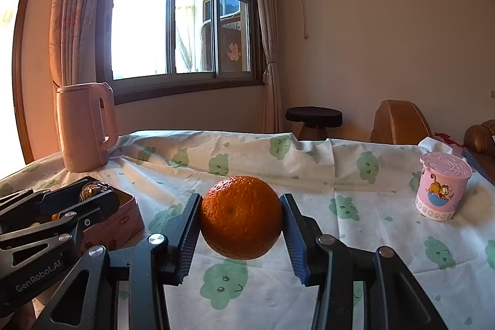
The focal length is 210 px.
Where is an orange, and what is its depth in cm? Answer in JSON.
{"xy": [241, 211], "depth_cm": 9.6}
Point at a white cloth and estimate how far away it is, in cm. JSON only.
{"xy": [160, 167], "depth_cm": 41.7}
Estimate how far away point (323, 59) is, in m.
2.163
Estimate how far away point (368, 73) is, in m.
1.897
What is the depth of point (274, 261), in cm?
20.0
